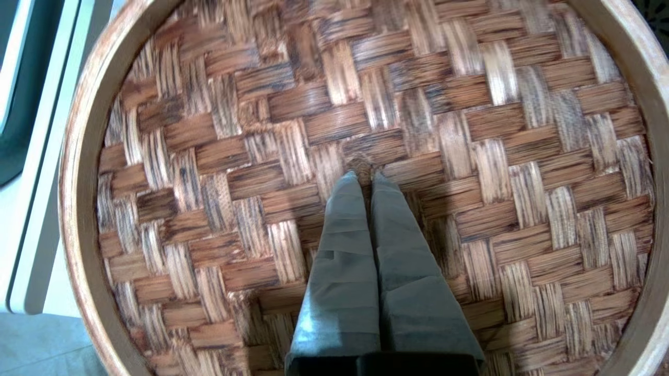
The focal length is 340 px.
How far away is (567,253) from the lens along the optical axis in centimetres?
15.9

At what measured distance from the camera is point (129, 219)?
166 millimetres

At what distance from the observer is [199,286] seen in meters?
0.165

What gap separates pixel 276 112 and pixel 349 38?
1.94 inches

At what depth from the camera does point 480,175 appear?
16.0 centimetres

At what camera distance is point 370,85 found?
0.160m

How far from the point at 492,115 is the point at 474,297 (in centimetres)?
8.5

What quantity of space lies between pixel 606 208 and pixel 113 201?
238 mm

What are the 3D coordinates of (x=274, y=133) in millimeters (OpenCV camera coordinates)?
(-29, -27, 161)

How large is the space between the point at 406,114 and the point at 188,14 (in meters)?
0.114

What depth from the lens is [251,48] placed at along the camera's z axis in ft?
0.535

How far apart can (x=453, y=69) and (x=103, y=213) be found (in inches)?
7.27

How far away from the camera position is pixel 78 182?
6.31 inches

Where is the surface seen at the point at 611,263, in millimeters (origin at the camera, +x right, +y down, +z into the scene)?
(129, 35, 157)

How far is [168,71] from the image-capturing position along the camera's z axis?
16.3 centimetres

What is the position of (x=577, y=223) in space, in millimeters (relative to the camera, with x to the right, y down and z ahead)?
(115, 16, 159)

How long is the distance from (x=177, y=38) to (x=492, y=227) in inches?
6.95

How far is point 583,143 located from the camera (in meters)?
0.157
